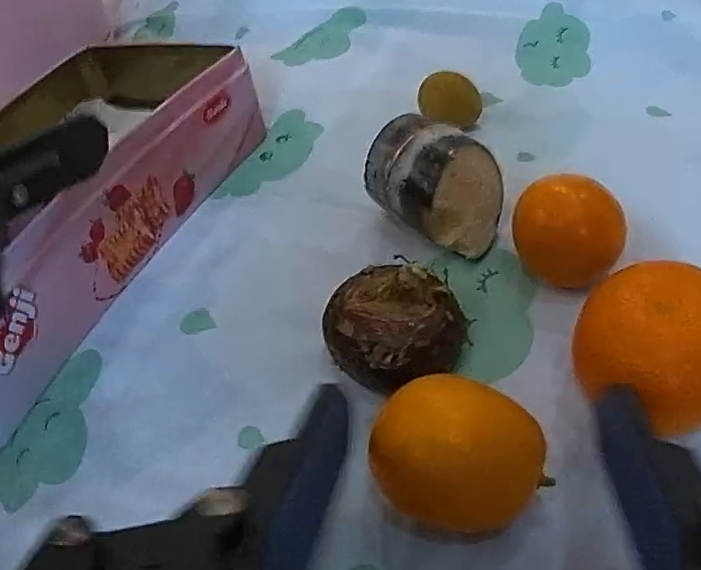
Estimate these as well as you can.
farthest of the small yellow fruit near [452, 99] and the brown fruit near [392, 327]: The small yellow fruit.
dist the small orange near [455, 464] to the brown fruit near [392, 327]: 49 millimeters.
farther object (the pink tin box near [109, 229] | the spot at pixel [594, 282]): The pink tin box near [109, 229].
